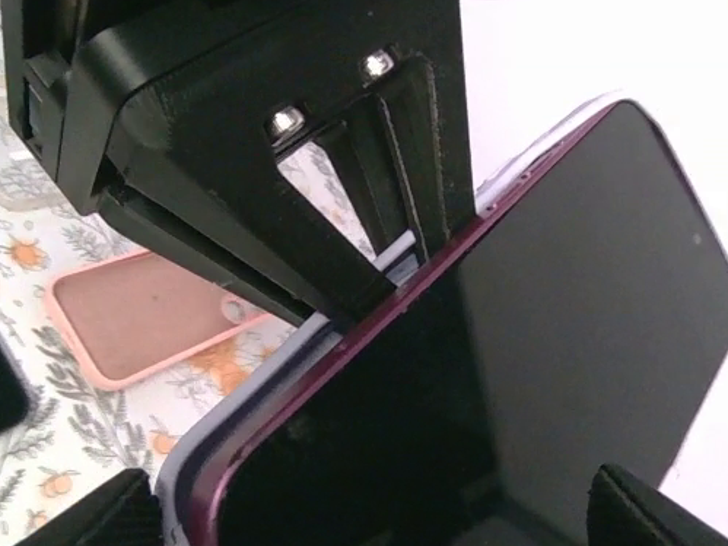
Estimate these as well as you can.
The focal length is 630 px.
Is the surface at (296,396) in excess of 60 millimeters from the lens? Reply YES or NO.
YES
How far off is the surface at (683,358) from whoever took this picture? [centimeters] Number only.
14.9
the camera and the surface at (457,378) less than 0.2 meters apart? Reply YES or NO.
YES
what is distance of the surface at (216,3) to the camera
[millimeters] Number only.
89
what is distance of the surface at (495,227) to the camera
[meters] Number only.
0.117
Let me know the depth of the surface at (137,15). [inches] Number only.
3.5
